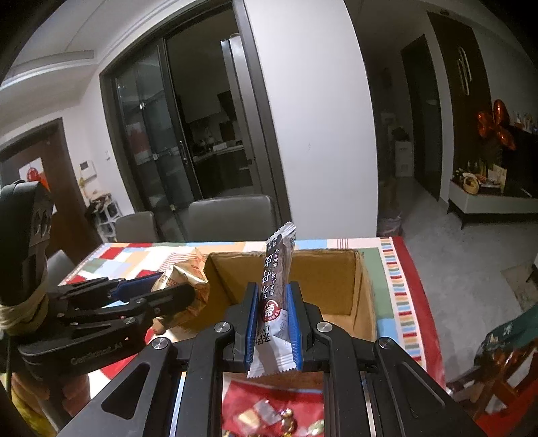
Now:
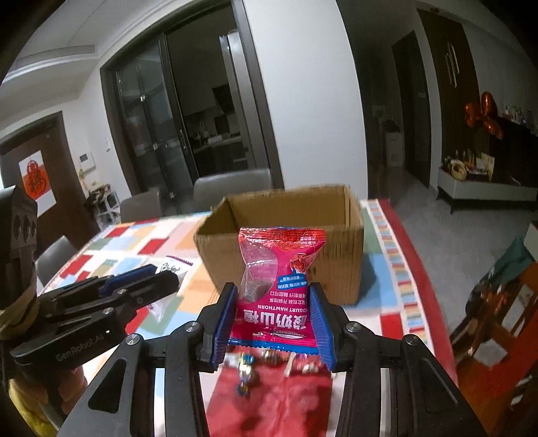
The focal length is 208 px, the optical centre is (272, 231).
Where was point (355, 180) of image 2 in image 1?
[365, 199]
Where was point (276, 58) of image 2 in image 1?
[280, 64]
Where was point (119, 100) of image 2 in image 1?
[119, 106]
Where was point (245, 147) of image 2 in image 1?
[248, 159]
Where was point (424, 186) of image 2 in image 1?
[434, 198]
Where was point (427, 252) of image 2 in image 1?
[436, 272]
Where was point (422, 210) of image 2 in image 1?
[433, 225]
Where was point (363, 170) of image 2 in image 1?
[374, 187]
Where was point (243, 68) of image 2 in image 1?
[245, 74]
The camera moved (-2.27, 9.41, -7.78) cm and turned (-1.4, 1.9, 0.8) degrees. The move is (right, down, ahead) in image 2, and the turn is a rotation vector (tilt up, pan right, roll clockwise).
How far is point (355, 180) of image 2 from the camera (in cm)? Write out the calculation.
Match in image 1: (365, 199)
Lens distortion: too large to triangulate
Depth by eye ≈ 131.6 cm
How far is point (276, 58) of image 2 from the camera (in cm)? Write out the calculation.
Match in image 1: (280, 64)
Lens distortion: too large to triangulate
Depth by eye ≈ 95.8 cm
